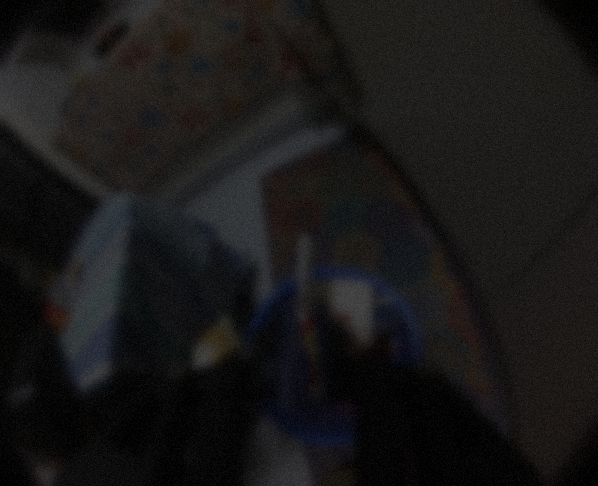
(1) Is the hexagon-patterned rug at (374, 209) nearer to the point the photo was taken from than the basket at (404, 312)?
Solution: No
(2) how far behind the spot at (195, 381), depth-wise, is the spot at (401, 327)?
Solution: 28.9 cm
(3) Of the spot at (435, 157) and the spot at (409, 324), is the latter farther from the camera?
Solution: No
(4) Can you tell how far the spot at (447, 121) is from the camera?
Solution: 22.4 cm
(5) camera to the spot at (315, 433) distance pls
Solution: 23.6 cm
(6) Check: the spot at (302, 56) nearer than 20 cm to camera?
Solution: No
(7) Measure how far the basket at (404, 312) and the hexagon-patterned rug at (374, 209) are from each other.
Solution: 41.3 cm
